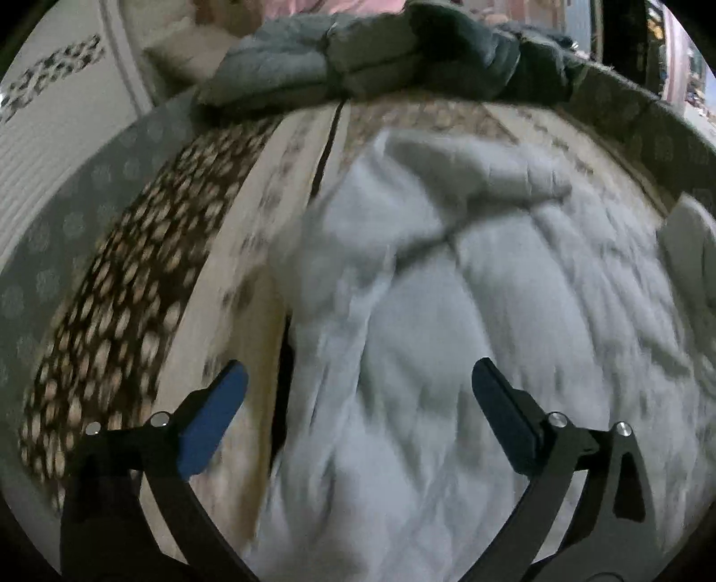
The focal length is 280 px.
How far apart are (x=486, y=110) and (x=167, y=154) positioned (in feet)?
3.450

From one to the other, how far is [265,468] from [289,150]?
0.612m

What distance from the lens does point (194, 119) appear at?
84.1 centimetres

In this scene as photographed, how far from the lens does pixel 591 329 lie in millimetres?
179

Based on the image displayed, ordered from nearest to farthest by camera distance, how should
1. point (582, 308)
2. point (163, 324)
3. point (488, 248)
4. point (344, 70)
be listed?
point (582, 308) → point (488, 248) → point (163, 324) → point (344, 70)

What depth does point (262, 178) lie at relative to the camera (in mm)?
516

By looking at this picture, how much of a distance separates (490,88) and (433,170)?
0.722 metres

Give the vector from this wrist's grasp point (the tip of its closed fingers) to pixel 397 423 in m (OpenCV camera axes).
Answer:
(0.030, 0.066, 0.053)

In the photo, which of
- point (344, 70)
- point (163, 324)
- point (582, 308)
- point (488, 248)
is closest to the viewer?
point (582, 308)

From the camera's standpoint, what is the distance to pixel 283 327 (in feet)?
0.971

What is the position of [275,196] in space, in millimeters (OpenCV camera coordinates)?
(-145, -159, 463)

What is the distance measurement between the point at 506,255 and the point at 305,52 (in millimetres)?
1012

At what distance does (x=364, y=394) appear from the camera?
20.1cm

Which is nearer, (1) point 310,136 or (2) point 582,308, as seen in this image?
(2) point 582,308

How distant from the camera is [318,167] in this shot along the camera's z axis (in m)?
0.500

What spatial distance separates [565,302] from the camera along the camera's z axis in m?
0.201

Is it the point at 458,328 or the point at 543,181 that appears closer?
the point at 458,328

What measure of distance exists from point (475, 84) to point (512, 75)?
5.73 inches

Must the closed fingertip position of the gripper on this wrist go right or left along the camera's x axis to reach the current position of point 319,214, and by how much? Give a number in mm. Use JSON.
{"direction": "left", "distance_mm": 31}

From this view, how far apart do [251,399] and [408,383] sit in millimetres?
158

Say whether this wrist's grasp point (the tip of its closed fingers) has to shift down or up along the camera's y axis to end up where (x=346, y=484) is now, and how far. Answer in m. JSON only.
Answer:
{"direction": "down", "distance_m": 0.086}

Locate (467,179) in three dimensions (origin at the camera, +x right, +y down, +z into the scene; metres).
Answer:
(0.111, -0.107, 0.249)

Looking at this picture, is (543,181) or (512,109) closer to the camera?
(543,181)

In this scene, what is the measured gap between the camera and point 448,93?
0.720 metres

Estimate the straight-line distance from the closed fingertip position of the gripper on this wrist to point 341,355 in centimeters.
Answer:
8.0

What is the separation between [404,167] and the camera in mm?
261

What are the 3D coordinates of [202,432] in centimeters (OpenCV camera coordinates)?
(-5.0, 4.8, 7.1)
